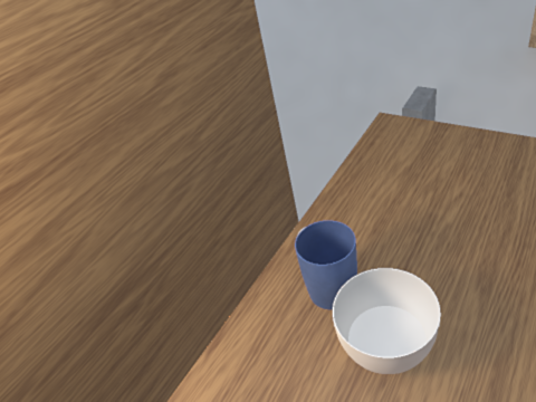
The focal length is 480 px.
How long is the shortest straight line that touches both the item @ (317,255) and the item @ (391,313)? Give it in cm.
0.7
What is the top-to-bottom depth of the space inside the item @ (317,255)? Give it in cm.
12.7
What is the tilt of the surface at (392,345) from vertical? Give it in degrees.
90
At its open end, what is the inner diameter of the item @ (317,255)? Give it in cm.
10.0
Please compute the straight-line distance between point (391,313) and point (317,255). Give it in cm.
17.0
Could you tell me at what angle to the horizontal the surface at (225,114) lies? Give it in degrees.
90
